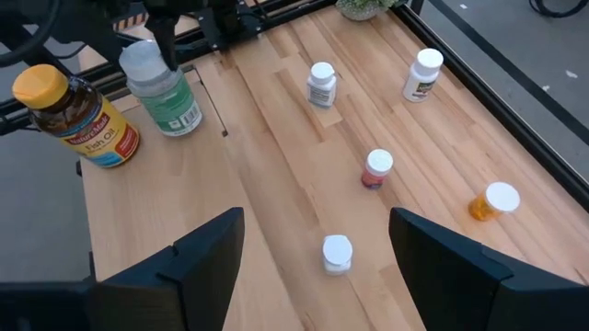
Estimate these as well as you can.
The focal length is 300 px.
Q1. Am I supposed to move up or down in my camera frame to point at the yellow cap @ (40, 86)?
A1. Up, in its own frame.

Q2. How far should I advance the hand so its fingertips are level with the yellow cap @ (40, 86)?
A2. 20.7 cm in the pointing direction.

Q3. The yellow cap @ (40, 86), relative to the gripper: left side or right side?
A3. Looks like left.

